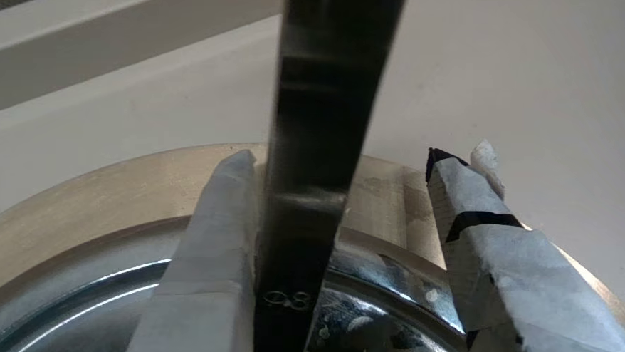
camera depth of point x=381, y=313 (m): 0.136
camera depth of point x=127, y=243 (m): 0.138
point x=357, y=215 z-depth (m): 0.142
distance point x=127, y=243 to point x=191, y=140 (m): 0.041
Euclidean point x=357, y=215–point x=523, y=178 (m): 0.058
